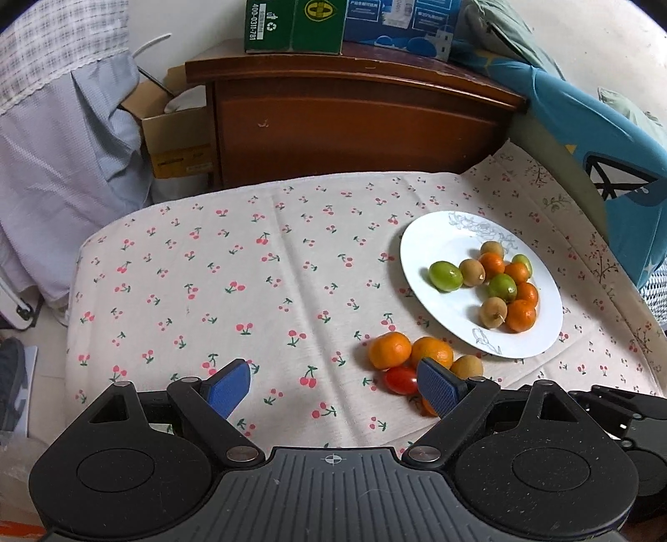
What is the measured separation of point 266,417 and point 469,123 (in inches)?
18.47

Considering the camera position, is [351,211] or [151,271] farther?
[351,211]

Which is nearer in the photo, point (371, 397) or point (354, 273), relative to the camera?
point (371, 397)

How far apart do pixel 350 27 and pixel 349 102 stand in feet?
0.97

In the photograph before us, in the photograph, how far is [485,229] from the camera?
0.36m

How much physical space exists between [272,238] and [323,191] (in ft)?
0.34

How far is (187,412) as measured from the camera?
75 mm

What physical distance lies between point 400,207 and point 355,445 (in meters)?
0.29

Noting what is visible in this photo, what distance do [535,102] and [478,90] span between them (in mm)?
105

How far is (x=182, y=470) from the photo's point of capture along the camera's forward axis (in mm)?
51

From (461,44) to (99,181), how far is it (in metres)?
0.77

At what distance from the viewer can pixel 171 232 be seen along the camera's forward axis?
0.30 m

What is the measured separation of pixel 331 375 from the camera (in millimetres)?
230

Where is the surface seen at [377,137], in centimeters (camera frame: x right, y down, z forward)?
(6.1, -21.3, 40.2)

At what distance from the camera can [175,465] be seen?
0.171 ft

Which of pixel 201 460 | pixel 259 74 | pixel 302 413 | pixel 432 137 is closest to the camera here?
pixel 201 460

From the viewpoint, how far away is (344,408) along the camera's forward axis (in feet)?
0.70

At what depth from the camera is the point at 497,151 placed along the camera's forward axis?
1.387ft

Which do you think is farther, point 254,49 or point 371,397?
point 254,49

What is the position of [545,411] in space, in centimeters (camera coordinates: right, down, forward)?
(6.7, 3.9, 7.6)

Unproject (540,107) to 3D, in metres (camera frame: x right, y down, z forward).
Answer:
(0.308, -0.269, 0.329)

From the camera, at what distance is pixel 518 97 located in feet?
1.14

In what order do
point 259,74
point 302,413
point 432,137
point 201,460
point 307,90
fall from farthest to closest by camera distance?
point 432,137 > point 307,90 > point 259,74 > point 302,413 > point 201,460
